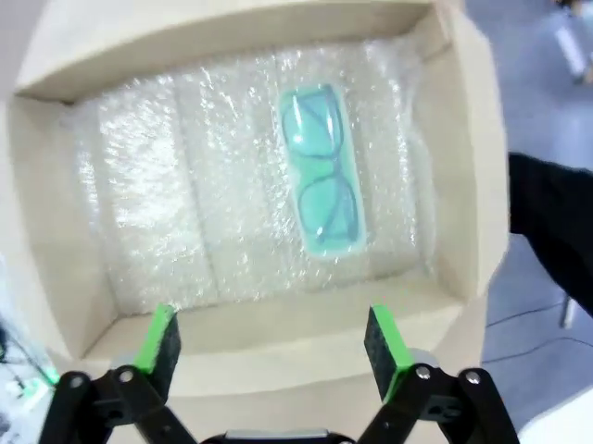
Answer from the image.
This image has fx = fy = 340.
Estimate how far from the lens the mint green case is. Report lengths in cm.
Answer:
27.4 cm.
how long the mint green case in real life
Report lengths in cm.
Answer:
15.2 cm.
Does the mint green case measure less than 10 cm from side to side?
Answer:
Yes.
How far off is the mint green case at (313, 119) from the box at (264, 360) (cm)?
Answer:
20.5 cm.
